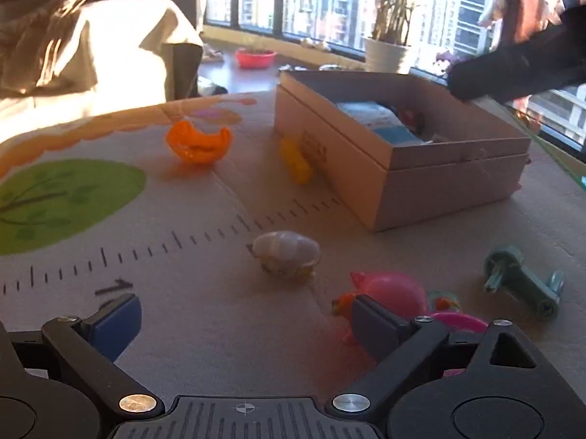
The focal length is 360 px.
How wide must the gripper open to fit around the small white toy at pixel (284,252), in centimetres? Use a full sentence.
The breadth of the small white toy at pixel (284,252) is about 2.8 centimetres.
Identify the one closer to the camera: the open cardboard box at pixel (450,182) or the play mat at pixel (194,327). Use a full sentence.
Depth-wise, of the open cardboard box at pixel (450,182) and the play mat at pixel (194,327), the nearer is the play mat.
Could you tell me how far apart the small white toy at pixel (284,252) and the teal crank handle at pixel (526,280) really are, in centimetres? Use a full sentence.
The distance from the small white toy at pixel (284,252) to the teal crank handle at pixel (526,280) is 16.5 centimetres.
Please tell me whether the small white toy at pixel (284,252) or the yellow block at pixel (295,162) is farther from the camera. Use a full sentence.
Of the small white toy at pixel (284,252) and the yellow block at pixel (295,162), the camera is farther from the yellow block.
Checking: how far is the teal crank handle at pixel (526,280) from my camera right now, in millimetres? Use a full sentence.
Measured from the camera, the teal crank handle at pixel (526,280) is 181 millimetres away.
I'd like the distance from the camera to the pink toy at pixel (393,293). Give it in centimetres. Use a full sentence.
The pink toy at pixel (393,293) lies at roughly 16.2 centimetres from the camera.
